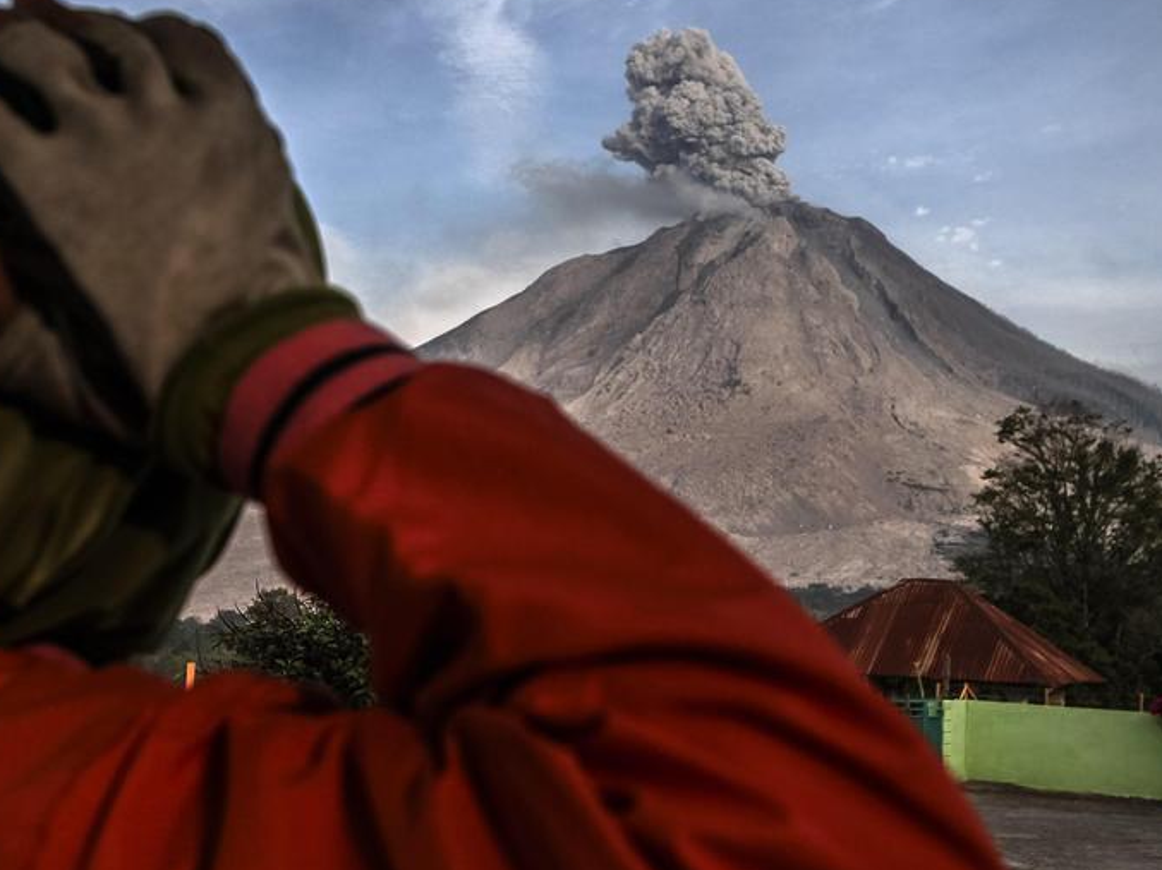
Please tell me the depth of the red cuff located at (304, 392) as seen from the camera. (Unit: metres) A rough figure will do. 0.96 m
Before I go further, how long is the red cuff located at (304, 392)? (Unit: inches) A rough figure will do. 4 in
